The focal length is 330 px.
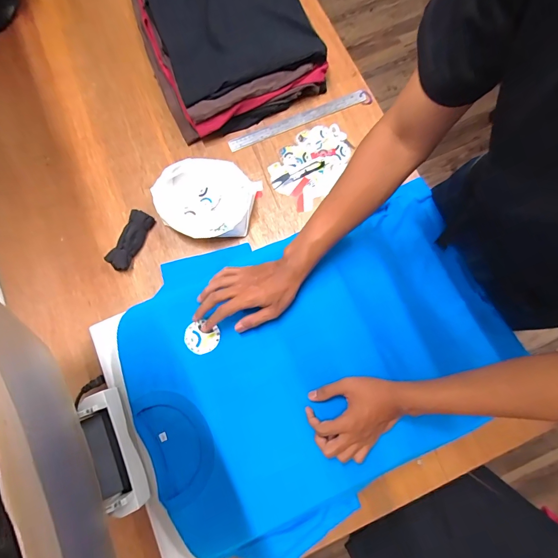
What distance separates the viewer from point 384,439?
0.54 meters

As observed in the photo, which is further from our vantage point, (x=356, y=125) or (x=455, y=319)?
(x=356, y=125)

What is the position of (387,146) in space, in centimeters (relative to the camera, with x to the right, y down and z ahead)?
(13.7, -16.6, 41.1)

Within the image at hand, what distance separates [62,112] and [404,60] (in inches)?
62.26

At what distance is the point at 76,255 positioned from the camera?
2.355 feet

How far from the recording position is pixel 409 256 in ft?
2.21

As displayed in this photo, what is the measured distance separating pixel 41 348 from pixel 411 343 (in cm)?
60.8

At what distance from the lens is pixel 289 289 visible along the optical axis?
52.3cm

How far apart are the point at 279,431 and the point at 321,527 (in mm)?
192

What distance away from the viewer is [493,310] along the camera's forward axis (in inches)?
24.36

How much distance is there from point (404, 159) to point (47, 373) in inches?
22.46

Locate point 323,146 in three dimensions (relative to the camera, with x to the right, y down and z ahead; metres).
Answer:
(0.100, -0.293, 0.729)

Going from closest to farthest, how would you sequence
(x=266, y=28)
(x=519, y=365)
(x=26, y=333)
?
(x=519, y=365), (x=26, y=333), (x=266, y=28)

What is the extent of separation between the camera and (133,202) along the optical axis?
0.72m

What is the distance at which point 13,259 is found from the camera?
28.60 inches

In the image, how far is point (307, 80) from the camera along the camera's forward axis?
0.72 m

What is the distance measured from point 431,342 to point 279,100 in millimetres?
597

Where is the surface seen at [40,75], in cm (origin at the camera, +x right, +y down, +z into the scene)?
(-55.0, -47.2, 80.1)

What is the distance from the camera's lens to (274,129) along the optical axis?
29.62 inches

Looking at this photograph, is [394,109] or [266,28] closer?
[394,109]

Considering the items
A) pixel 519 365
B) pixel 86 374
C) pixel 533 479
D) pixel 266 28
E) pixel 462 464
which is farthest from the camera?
pixel 533 479

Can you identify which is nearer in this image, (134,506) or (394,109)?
(394,109)

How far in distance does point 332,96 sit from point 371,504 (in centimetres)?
83.9
